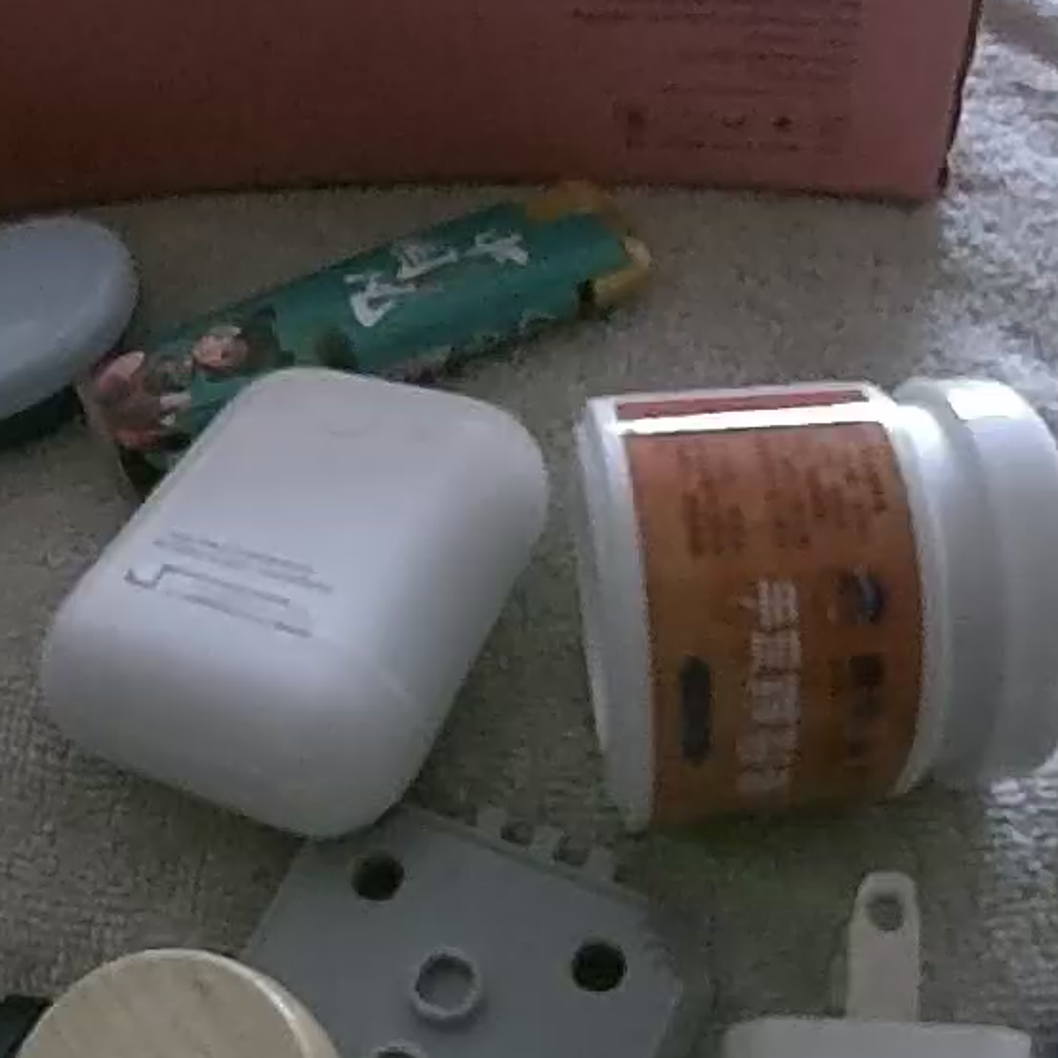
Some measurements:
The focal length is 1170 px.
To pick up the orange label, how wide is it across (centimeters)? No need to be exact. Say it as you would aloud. Two centimetres.
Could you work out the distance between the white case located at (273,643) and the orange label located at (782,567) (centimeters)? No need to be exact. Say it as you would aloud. Five centimetres.
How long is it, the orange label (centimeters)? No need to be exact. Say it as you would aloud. Four centimetres.
